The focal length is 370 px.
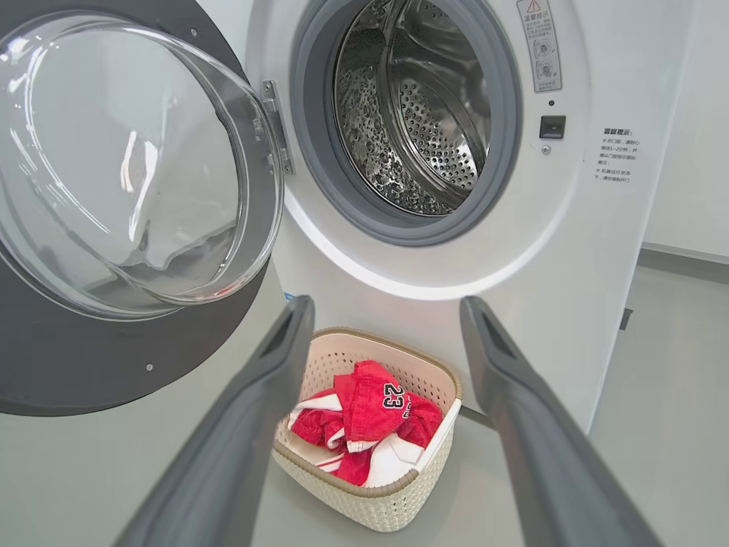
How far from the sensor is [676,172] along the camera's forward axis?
0.803 meters

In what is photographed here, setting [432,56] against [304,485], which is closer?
[304,485]

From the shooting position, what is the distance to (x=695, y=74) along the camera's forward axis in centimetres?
70.3

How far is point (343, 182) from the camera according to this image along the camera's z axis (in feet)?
1.952

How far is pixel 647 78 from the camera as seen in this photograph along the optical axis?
0.291 meters

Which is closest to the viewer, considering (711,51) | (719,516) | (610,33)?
(610,33)

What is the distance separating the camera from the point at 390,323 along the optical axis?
0.616m

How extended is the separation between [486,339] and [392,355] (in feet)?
1.732

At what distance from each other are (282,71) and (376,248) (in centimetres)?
28.2

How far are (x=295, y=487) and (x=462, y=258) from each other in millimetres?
433

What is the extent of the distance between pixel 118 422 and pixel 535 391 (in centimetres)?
89.3

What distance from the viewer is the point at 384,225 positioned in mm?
546

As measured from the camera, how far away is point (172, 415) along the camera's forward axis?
733 millimetres

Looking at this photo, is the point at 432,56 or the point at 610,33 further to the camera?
the point at 432,56

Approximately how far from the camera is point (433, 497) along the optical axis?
1.707 feet

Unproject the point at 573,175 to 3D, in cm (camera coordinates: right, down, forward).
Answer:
(20.4, -9.6, 36.6)

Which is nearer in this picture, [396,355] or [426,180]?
[396,355]

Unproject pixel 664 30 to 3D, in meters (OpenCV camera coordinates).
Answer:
(0.220, -0.179, 0.272)

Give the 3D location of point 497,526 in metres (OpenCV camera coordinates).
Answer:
(0.181, 0.345, 0.474)

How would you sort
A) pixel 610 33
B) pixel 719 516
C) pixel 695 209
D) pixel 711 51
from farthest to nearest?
pixel 695 209 → pixel 711 51 → pixel 719 516 → pixel 610 33

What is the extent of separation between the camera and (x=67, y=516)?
56.1cm

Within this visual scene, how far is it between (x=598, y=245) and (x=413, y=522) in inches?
17.01

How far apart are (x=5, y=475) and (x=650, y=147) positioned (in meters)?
1.079
